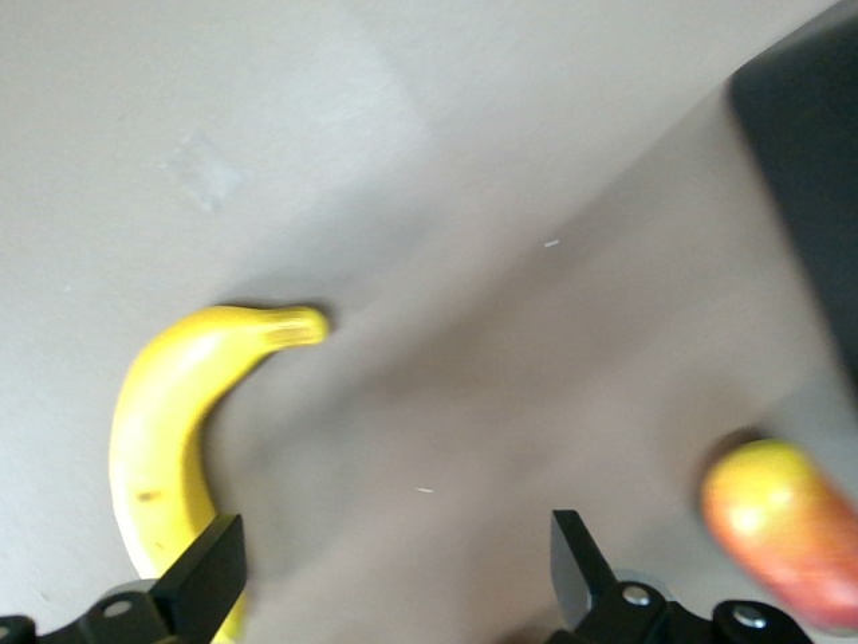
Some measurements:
The left/right gap between the gripper fingers and the banana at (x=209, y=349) measures 86 mm left.
Measured along the approach axis, the fingertips are short of the banana by 63 mm.
